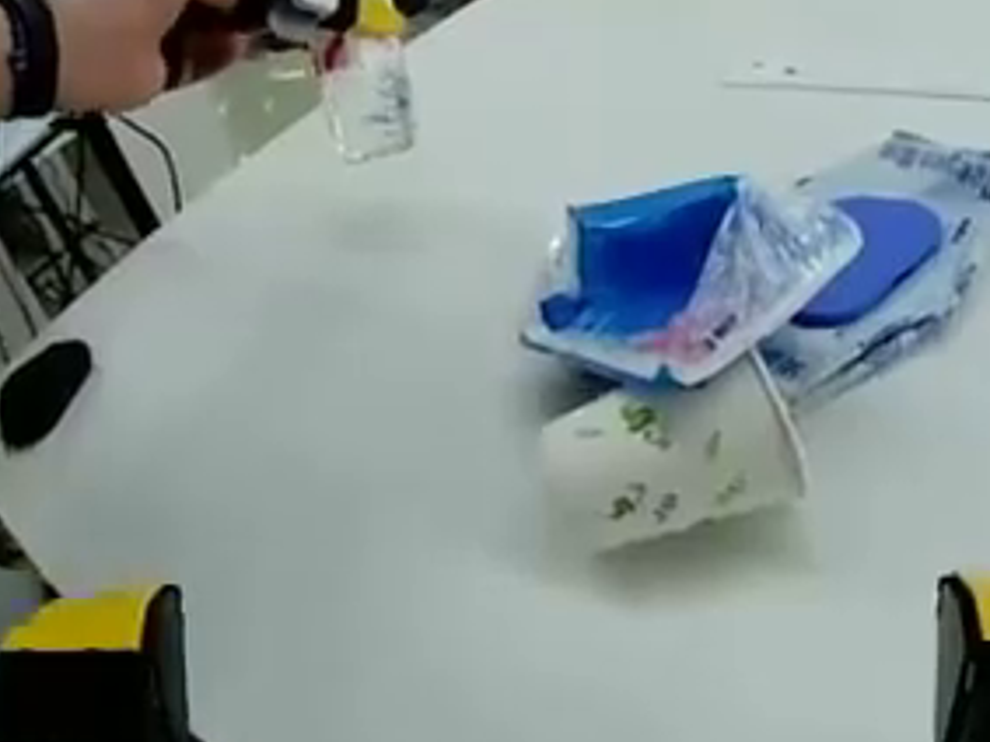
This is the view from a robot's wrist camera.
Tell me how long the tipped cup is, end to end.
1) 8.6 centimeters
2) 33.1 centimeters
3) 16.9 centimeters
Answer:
1) 8.6 centimeters
